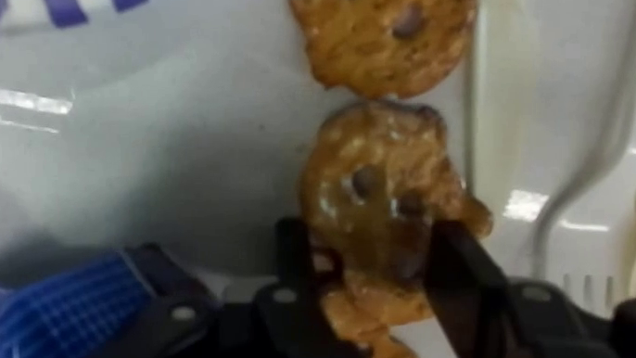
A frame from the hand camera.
<question>Estimate the camera's range to the cookie at (387, 189). Use mm. Roughly is fine.</question>
<answer>162</answer>
<question>Work out how far the surface at (191, 204) is from the camera's viewpoint. Use mm. Roughly is fine.</question>
<answer>164</answer>
<question>Estimate, in the real 3D scene, the distance from the surface at (577, 310) to the cookie at (387, 189). Use mm. Roughly is fine.</question>
<answer>49</answer>
<question>I'd like the distance from the camera to the surface at (552, 190). Use mm. Roughly is fine.</question>
<answer>188</answer>
<question>How much further from the camera does the surface at (397, 199) appear to be than the surface at (577, 310) in mm? Roughly is fine.</question>
<answer>32</answer>
